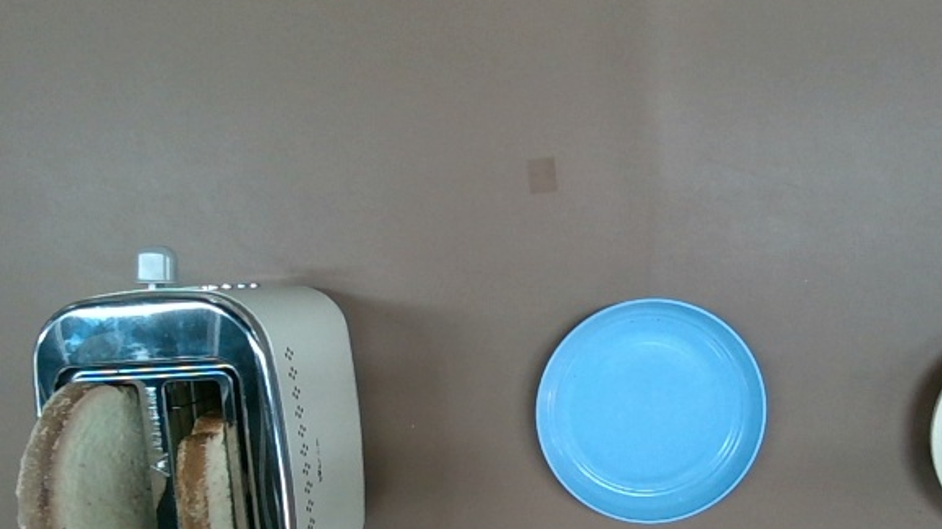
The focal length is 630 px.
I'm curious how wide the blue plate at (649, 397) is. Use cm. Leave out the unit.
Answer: 19.8
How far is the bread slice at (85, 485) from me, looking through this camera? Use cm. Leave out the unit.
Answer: 36.5
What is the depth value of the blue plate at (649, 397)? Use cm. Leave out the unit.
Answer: 56.0
